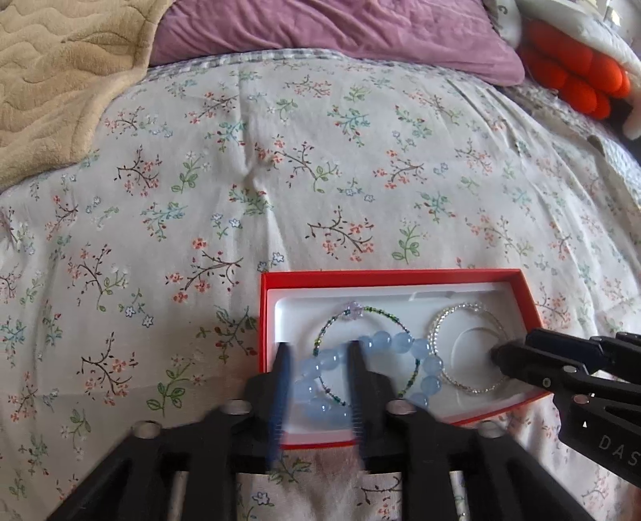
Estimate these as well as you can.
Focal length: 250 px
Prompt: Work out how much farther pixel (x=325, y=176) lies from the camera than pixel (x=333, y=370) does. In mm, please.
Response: 120 millimeters

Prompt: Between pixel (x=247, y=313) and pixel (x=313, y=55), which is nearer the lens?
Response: Pixel (x=247, y=313)

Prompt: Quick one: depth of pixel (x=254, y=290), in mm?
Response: 209 millimeters

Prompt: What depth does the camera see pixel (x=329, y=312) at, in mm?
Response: 168 millimeters

